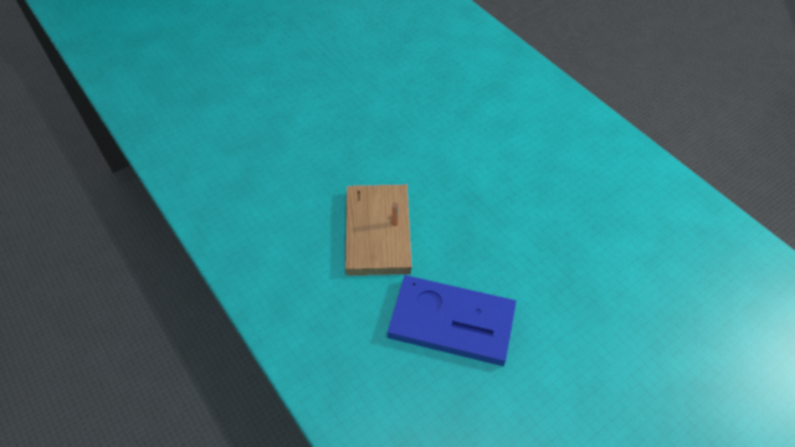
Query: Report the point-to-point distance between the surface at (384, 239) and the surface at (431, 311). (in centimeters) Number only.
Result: 13.2
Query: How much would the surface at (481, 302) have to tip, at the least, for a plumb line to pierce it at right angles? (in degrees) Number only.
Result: 1
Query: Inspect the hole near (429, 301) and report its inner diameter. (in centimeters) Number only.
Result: 3.5
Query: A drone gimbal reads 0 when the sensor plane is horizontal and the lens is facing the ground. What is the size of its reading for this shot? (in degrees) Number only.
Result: 35
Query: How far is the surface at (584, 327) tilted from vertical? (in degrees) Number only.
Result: 90
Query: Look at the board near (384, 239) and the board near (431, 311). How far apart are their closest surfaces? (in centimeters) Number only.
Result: 1.2
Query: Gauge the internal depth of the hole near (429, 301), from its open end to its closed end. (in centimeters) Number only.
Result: 0.5
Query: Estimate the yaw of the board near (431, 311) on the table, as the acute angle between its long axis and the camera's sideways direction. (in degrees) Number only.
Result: 15
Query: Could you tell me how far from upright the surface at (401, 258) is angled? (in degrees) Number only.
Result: 90
